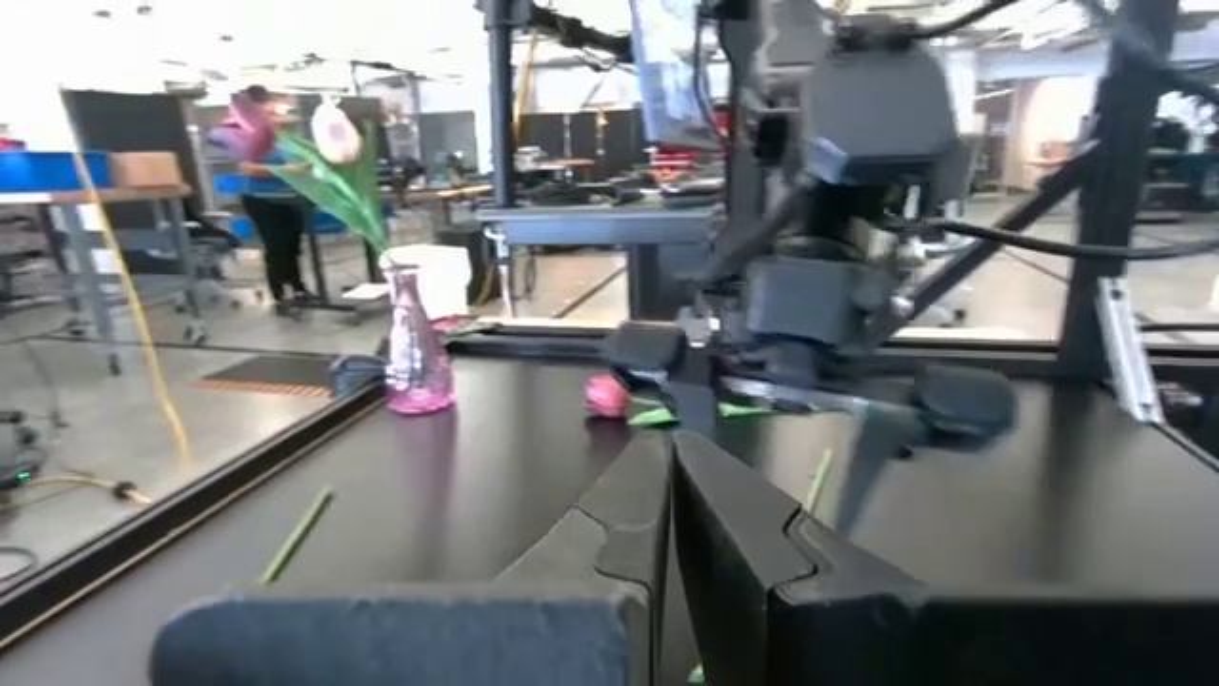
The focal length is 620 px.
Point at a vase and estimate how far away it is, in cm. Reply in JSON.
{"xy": [421, 368], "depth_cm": 61.1}
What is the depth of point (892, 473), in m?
0.471
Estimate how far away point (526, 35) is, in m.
1.153
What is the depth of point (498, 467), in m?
0.507
